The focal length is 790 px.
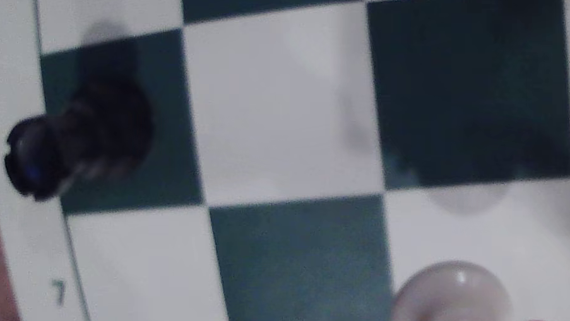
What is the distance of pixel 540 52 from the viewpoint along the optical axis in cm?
13.4

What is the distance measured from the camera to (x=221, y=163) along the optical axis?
0.504 ft

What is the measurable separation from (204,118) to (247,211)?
2.0 centimetres

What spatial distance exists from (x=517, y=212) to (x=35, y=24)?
0.109 metres

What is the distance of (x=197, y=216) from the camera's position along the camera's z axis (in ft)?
0.516

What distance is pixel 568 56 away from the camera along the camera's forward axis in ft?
0.436

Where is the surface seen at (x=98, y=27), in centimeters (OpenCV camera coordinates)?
(-4.0, -2.7, 15.4)

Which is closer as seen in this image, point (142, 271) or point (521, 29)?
point (521, 29)

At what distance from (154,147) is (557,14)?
82 millimetres

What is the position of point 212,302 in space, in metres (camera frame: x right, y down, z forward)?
(-0.016, 0.029, 0.161)

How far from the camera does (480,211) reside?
0.143 m

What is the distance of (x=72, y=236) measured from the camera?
0.167 m

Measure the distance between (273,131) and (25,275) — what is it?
0.240 feet

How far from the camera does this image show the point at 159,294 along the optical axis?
164mm

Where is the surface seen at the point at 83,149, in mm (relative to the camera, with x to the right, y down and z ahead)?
(-37, -2, 134)

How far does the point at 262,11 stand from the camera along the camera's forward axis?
14.5cm

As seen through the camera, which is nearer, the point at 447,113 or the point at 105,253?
the point at 447,113

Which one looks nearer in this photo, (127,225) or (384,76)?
(384,76)

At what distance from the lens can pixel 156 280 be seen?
0.163m
